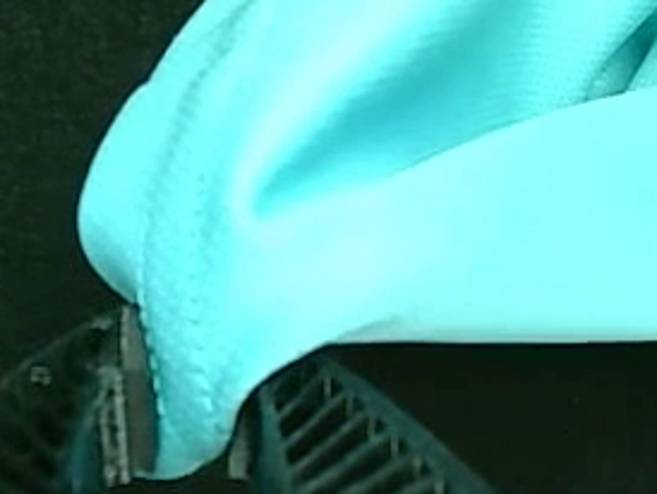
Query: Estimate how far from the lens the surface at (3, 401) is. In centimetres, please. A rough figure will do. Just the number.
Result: 11
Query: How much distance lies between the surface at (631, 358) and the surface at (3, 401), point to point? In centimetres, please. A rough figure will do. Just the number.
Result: 16
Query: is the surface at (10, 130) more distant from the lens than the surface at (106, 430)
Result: Yes
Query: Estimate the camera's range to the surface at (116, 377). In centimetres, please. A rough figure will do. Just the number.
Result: 12
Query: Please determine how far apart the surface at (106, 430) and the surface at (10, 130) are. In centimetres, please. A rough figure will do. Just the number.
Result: 11
